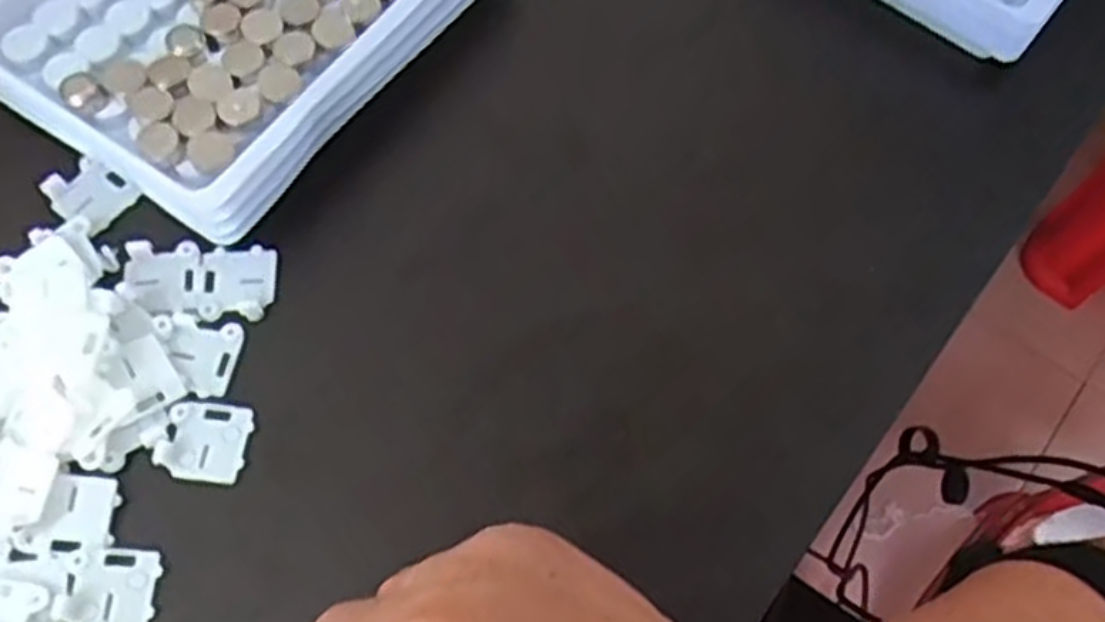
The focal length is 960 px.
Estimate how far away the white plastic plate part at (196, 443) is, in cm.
24.7
